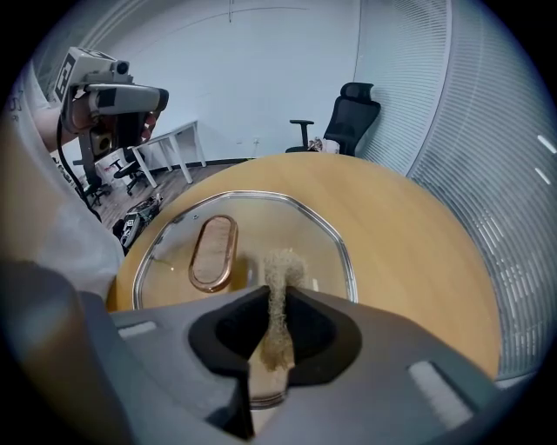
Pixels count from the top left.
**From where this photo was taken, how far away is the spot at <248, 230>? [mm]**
205

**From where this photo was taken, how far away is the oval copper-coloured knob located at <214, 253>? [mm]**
103

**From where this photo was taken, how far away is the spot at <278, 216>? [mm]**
226

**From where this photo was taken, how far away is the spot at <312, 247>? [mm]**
190

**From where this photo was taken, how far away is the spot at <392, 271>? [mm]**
163

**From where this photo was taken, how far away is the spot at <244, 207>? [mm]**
239

